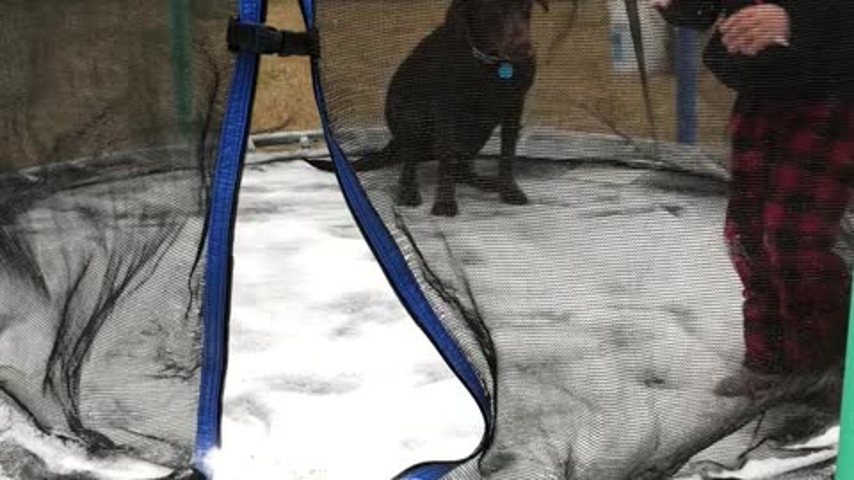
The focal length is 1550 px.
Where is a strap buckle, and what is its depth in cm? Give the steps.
Position in the image: (271, 40)
Endpoints: (228, 34), (317, 47)
Span in pixels = sqrt((317 - 228)^2 + (47 - 34)^2) = 90 px
Actual span ≈ 9.5 cm
Distance from the camera = focal length * actual span / span in pixels = 1550 * 9.5 / 90 = 163.6 cm
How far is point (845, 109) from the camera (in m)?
1.45
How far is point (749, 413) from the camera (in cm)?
156.7
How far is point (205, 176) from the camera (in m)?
1.73
